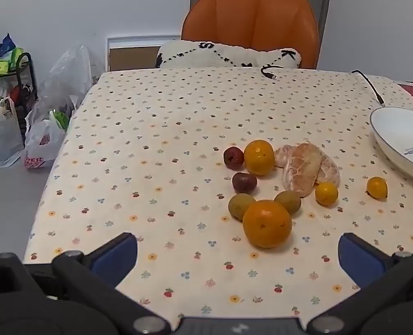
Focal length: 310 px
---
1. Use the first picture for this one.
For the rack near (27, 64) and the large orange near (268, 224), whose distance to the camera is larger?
That's the rack.
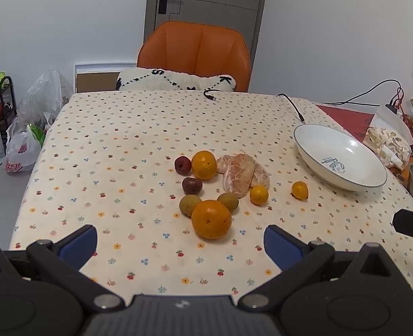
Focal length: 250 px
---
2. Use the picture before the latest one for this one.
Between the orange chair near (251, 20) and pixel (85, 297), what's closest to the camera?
Pixel (85, 297) is nearer.
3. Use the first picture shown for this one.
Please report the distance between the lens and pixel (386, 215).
Its depth is about 30.3 cm.
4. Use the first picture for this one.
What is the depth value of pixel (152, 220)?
It's about 29.2 cm away.
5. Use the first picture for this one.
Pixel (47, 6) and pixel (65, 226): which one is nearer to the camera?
Pixel (65, 226) is nearer.
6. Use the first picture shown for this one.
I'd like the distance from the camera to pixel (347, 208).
Maybe 31.1 cm.
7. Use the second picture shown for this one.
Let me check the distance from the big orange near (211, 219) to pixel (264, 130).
Somewhere around 31.7 cm.
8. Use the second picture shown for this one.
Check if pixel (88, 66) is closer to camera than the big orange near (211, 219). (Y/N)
N
